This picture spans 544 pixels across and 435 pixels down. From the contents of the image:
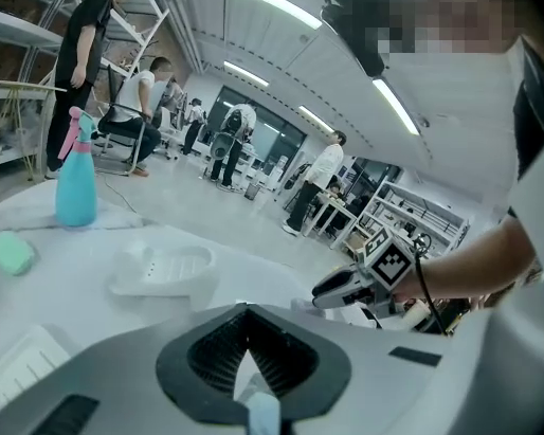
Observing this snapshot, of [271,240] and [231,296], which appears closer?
[231,296]

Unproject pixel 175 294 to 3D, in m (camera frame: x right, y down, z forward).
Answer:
(-0.125, 0.103, 0.173)

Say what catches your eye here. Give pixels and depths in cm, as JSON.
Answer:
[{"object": "white soap dish", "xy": [162, 268], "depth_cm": 17.9}]

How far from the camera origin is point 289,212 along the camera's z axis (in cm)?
388.9

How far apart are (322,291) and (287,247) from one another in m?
1.552

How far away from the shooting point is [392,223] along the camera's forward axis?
3.288 metres

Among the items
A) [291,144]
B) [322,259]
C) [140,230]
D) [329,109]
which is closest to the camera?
[140,230]

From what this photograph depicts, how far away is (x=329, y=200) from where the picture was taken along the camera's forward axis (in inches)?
102.95

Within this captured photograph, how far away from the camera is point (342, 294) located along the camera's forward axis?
0.861ft

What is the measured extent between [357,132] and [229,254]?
5225mm

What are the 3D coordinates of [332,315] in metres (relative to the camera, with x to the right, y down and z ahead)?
(0.168, 0.255, 0.377)

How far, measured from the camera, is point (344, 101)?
3.150m

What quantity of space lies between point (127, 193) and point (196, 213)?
0.627m

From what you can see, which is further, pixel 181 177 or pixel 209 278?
pixel 181 177

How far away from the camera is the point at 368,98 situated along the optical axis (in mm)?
2610

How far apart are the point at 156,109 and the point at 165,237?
337.4cm

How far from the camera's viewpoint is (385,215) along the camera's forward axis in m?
3.522

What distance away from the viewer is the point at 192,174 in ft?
7.936
